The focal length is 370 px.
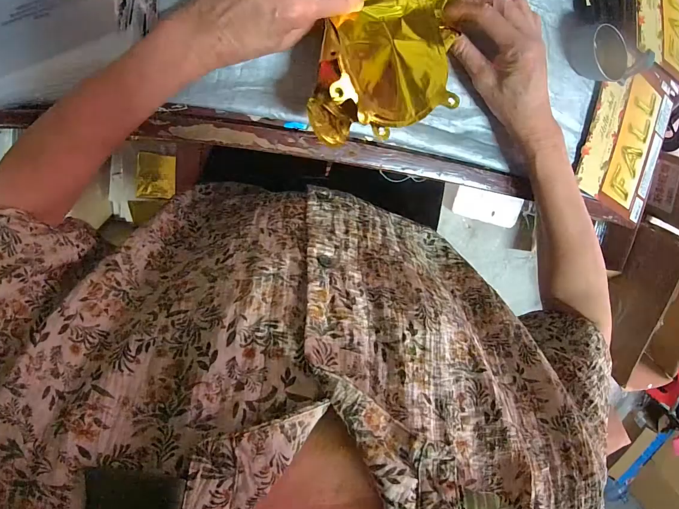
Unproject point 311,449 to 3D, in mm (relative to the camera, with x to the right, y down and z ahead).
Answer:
(-12, 102, 173)

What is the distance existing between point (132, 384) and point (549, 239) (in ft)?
1.198

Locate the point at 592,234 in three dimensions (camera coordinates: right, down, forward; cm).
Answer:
(25.3, -1.4, 30.4)

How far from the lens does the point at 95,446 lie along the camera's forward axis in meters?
0.133

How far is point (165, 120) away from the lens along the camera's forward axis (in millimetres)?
281

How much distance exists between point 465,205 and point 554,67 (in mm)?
676

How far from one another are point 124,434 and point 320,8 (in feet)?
0.963

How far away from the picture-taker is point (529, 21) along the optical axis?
247 millimetres

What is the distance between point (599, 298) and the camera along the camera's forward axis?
0.996 ft

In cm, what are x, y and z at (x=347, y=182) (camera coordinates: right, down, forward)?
(1.3, -10.3, 52.4)

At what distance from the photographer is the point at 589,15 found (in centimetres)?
28.9

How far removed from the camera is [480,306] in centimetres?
31.4

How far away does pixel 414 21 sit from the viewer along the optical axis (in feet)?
0.922

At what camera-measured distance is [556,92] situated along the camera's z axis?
326 millimetres

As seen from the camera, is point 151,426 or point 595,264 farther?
point 595,264

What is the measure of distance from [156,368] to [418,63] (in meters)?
0.300

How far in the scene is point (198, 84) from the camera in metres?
0.276

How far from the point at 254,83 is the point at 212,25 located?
0.248ft

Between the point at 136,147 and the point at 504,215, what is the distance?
3.464ft
